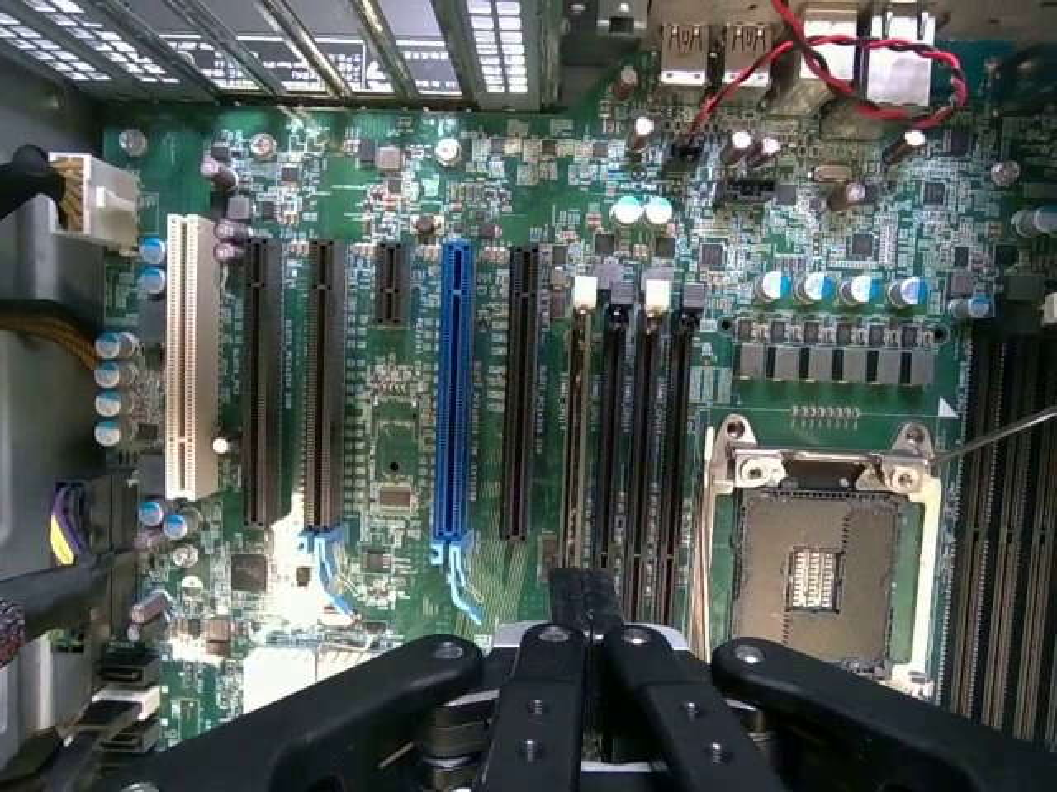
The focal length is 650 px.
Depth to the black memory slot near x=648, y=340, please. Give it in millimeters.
198
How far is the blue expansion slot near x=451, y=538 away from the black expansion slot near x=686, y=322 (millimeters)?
95
